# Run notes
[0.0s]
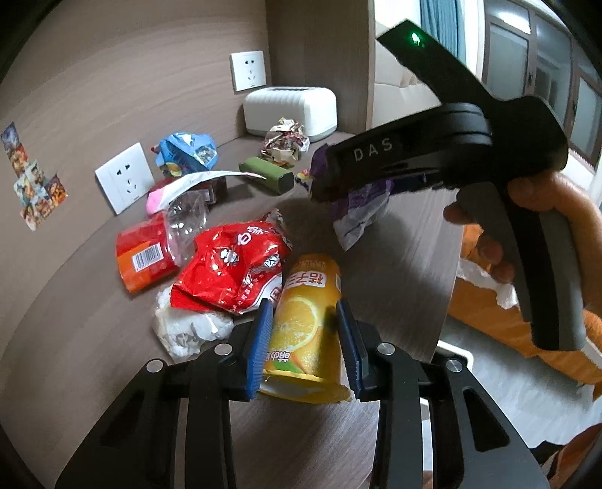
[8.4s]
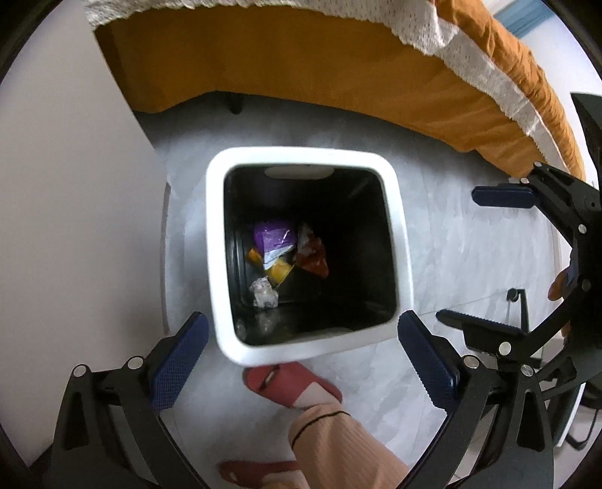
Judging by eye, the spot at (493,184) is 77.2 cm from the camera.
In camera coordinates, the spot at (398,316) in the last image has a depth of 23.7 cm.
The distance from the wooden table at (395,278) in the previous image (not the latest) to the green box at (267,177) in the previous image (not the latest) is 18.4 cm.
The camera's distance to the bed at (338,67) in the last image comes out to 32.7 cm.
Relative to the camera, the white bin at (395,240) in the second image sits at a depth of 24.4 cm.
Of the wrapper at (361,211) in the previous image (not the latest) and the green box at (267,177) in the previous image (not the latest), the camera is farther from the green box.
